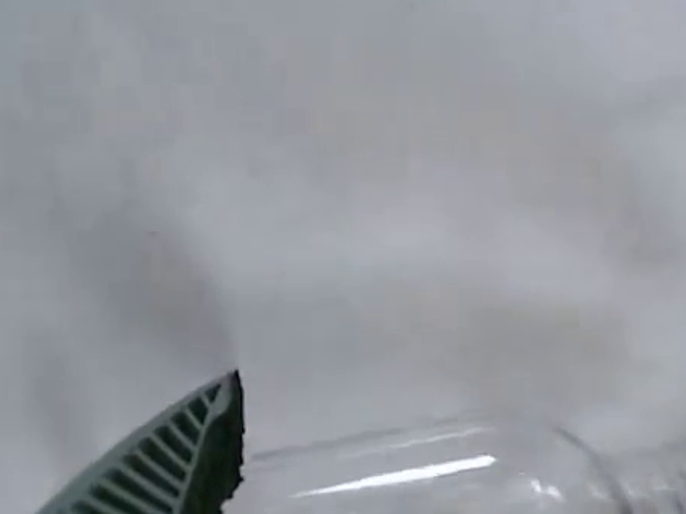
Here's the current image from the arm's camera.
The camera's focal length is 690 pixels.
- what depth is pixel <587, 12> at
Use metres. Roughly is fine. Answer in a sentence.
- Pixel <587, 12> lies at roughly 0.12 metres from the camera.
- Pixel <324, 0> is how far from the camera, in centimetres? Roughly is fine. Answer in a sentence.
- Relative to the camera, pixel <324, 0> sits at a depth of 11 centimetres.
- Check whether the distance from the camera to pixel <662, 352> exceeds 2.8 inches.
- Yes
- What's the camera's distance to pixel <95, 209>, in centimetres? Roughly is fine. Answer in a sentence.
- From where the picture was taken, pixel <95, 209> is about 12 centimetres away.
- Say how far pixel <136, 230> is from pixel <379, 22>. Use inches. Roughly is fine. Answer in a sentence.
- Measured point to point, pixel <136, 230> and pixel <379, 22> are 2 inches apart.
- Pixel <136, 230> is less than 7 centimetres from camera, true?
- No
